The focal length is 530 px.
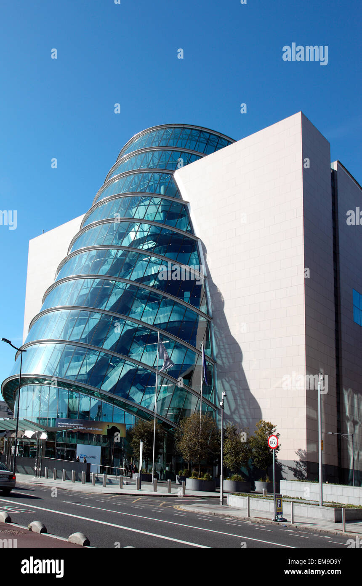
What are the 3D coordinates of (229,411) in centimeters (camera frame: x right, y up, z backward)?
(416, -1022, -4528)

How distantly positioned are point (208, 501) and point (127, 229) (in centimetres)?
3025

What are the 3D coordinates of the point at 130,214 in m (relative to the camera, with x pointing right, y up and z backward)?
(-5.28, 8.17, -54.66)

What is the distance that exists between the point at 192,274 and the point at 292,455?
65.1 ft

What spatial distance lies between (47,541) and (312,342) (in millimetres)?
33141

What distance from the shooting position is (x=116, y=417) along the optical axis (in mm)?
43875

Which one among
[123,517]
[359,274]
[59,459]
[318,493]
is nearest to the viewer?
[123,517]

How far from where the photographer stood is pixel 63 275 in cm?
5659

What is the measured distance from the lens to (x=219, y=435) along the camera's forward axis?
135 feet

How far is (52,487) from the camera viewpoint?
103 ft

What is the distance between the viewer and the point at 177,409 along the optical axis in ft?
148

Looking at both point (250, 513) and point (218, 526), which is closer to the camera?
point (218, 526)

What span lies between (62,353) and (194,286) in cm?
1398

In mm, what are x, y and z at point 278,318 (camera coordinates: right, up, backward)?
(7891, -2096, -42531)

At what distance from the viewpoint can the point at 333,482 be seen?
40.8m

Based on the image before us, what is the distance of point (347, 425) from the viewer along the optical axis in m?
45.0

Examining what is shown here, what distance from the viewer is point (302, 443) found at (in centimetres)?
3859

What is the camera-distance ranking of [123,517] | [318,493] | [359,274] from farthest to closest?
[359,274] → [318,493] → [123,517]

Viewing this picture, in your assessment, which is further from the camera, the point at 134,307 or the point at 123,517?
the point at 134,307

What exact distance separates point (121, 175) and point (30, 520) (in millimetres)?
50216

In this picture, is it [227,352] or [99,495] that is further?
[227,352]

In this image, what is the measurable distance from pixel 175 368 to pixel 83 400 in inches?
328

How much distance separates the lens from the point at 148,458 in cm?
4288
